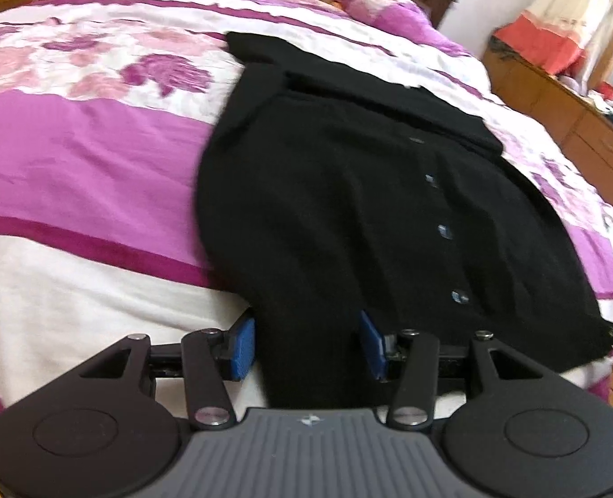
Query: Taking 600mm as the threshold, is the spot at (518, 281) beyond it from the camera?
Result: no
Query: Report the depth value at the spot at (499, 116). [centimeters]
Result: 65.4cm
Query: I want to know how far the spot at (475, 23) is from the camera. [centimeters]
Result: 191.6cm
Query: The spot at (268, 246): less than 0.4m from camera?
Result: yes
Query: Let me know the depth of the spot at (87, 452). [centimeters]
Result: 4.3cm
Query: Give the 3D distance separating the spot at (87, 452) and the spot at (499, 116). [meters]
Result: 0.863m
